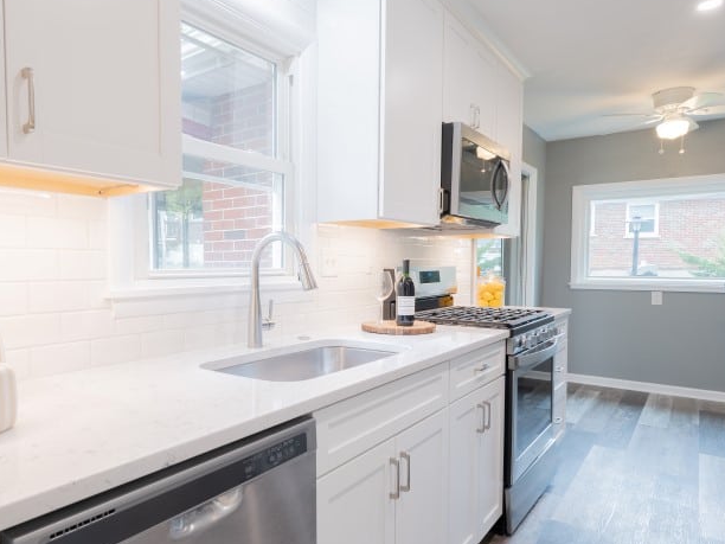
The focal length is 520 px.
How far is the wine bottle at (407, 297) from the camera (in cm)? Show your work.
Edges: (407, 259), (405, 326)
Physical size ~ 27.6 cm
Size in the image = sqrt((407 - 405)**2 + (326 - 259)**2) = 67 px
Distance from the camera = focal length * physical size / size in the image = 520 * 27.6 / 67 = 214.2 cm
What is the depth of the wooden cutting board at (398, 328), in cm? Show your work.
Edges: (361, 328), (437, 327)
Physical size ~ 30.6 cm
Size in the image = sqrt((437 - 361)**2 + (328 - 327)**2) = 76 px
Distance from the camera = focal length * physical size / size in the image = 520 * 30.6 / 76 = 209.4 cm
